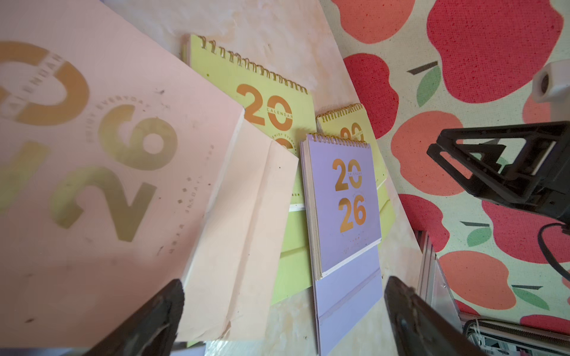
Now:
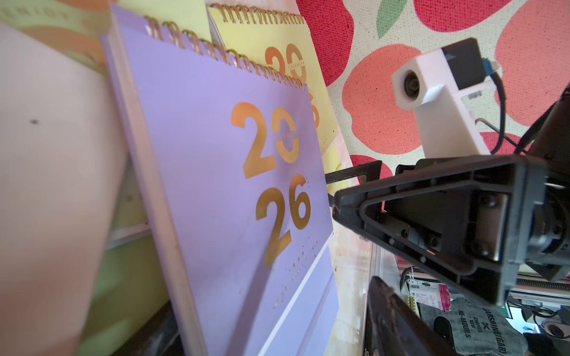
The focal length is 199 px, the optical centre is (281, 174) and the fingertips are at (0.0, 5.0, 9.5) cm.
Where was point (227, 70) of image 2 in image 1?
[328, 148]
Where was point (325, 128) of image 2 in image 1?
[378, 171]
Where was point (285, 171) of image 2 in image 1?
[353, 191]
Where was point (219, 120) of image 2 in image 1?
[326, 168]
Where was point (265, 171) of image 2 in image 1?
[343, 189]
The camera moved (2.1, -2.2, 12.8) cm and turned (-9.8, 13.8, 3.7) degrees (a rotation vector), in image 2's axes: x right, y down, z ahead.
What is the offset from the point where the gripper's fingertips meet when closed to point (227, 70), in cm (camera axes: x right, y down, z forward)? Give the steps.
Match in image 1: (328, 148)
Lens distortion: small
Without the rotation = (328, 148) rotated by (9.8, -13.8, -3.7) degrees = (277, 112)
Parallax in x = 277 - 227 = 50 px
Pixels from centre = 277 - 281 = -4 px
Depth = (focal length · move right - pixels from centre · move ahead) / parallax = (199 · 2.1 - (-4) · 12.8) / 50 = (417.9 - (-51.2)) / 50 = 469.1 / 50 = 9.4 cm
Right of the camera ≈ -2.5 cm
Down from the camera ≈ -4.6 cm
Offset = (right, down, depth) - fingertips = (-2.5, -4.6, 9.4) - (0.0, 5.0, 9.5) = (-2.5, -9.6, -0.1) cm
Would the fingertips close on that exact spot? no
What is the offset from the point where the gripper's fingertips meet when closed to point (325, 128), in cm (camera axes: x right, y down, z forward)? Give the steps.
Match in image 1: (378, 171)
Lens distortion: small
Without the rotation = (378, 171) rotated by (9.8, -13.8, -3.7) degrees = (324, 134)
Parallax in y = 134 - 128 = 6 px, too small to triangulate
Depth by eye ≈ 23.7 cm
Right of the camera ≈ 5.3 cm
Down from the camera ≈ -5.1 cm
Offset = (right, down, depth) - fingertips = (5.3, -5.1, 23.7) - (0.0, 5.0, 9.5) = (5.3, -10.1, 14.2) cm
Would the fingertips close on that exact spot? no
